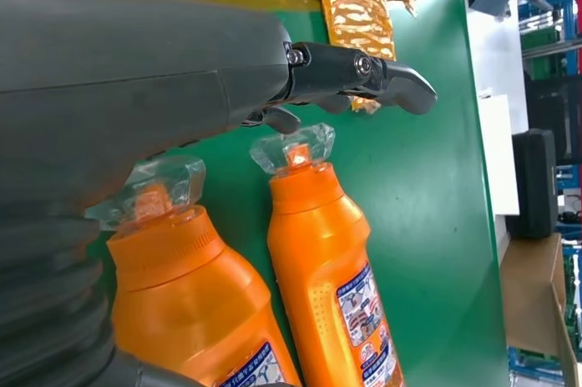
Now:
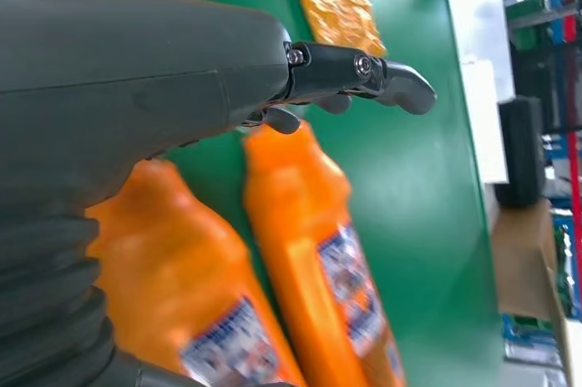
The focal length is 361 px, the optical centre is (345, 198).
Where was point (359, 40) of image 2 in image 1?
hidden
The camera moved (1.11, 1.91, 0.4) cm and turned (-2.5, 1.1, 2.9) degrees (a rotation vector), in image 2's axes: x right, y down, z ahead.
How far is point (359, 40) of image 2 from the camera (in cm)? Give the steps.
Match in image 1: hidden, so can't triangulate
Estimated depth ≈ 39.8 cm
